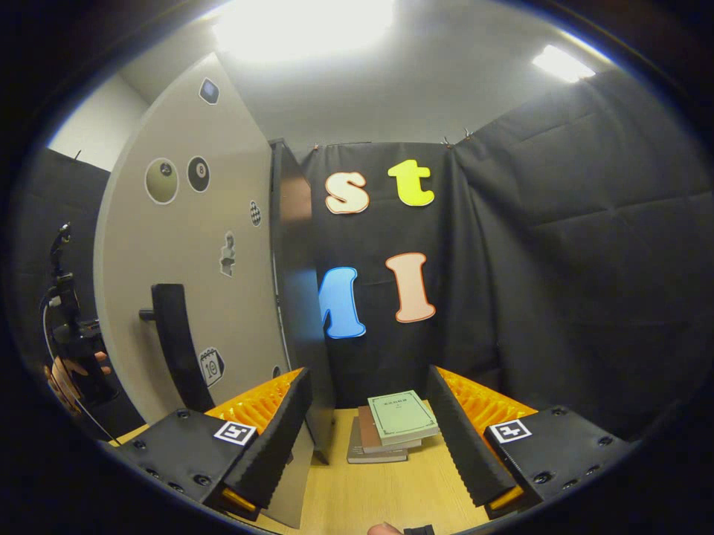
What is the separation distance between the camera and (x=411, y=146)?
39.18 inches

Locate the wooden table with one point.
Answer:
(381,490)

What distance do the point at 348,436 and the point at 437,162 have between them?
1292 millimetres

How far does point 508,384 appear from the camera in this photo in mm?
655

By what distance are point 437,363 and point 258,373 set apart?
76.9 centimetres

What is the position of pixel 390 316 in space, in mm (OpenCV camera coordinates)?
(125, 209, 860)

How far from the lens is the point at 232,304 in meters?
0.256

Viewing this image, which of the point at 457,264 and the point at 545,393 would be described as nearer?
the point at 545,393

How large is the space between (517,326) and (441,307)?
310 millimetres

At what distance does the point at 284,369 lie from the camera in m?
0.374

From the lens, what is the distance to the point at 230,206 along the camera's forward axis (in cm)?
27.1

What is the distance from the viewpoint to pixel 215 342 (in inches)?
7.92

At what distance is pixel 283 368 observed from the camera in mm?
371

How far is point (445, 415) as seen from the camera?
92 mm

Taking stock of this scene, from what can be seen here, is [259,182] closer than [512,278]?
Yes

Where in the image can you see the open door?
(188, 283)

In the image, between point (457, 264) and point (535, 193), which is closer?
point (535, 193)

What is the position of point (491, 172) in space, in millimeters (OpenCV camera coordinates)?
(519, -427, 755)

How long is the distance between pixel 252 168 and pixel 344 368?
2.604ft
